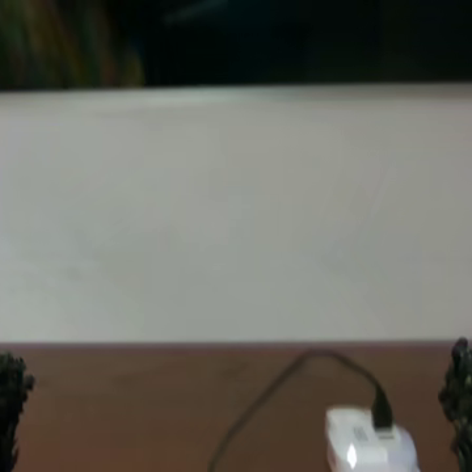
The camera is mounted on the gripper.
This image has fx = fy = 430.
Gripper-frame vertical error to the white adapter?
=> down 9.2 in
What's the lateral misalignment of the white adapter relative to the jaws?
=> right 4.6 in
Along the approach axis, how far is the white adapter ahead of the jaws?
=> 6.7 in
